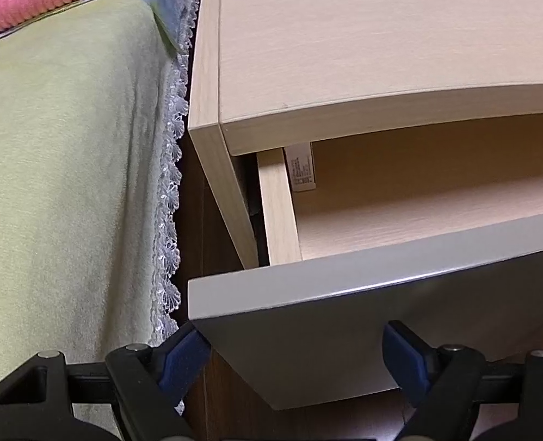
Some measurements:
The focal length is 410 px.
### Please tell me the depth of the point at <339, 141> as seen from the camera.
352 mm

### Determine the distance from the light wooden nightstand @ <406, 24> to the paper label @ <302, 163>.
127 mm

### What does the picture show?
A gripper with dark fingers is in front of a pulled-out drawer in a light wooden cabinet, beside a pale green cover with lace trim.

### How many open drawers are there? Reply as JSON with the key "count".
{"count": 1}

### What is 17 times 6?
17 times 6 is 102.

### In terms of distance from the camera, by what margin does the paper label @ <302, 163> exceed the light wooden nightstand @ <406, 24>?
73 mm

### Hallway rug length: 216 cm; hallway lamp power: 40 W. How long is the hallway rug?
The hallway rug is 216 cm long.

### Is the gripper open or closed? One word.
Open

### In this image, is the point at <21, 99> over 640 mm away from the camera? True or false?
false

